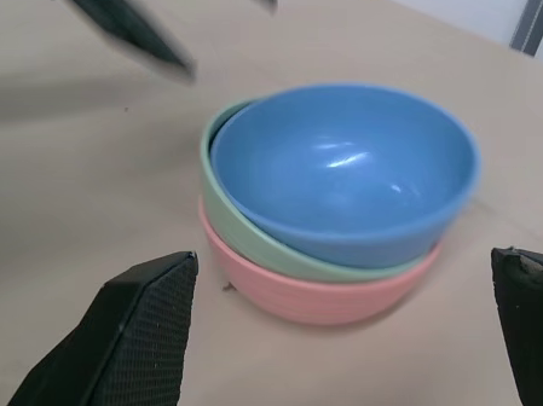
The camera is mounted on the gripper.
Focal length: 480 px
Q: Checking: how far is the surface at [137, 387] from my camera right now? A rough figure will do.
A: 3 in
Q: the depth at the pink bowl at [319, 286]? A rough figure will do.
A: 8 in
Q: How far back from the lens is the green bowl at [266, 242]? A rough figure will do.
A: 8 in
Q: Compute the depth of the surface at [364, 250] in camera coordinates. A rough figure will do.
A: 8 in
Q: If I'm looking through this camera, how far away is the surface at [317, 371]? A rough figure will do.
A: 9 in
Q: What distance separates the green bowl at [266, 242] from the surface at [317, 371]? A rough figure will do.
A: 3 in
